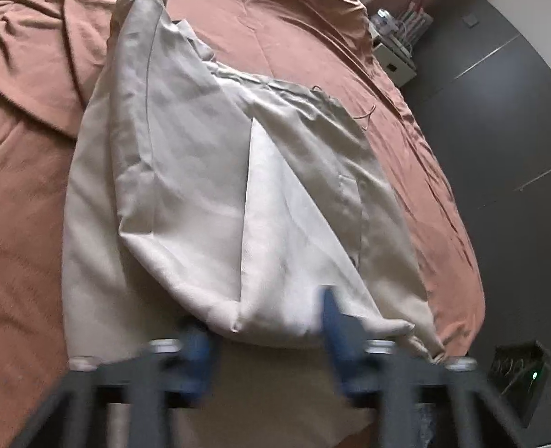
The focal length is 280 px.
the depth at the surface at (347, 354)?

2.9 inches

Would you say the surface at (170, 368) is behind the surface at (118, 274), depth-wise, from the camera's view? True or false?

false

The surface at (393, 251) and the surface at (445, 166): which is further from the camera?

the surface at (445, 166)

